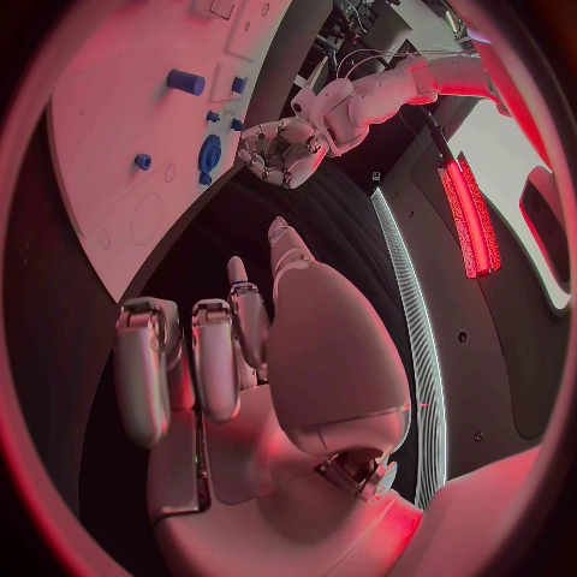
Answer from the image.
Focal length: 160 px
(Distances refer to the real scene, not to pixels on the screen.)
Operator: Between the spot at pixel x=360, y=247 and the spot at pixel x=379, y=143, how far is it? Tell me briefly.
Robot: Roughly 7.4 ft.
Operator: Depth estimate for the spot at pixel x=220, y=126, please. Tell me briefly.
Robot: About 0.7 ft from the camera.
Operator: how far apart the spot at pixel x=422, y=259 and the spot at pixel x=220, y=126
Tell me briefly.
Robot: ~6.6 ft
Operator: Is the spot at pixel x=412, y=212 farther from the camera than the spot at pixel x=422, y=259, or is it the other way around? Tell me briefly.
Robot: The spot at pixel x=412, y=212 is the farther one.
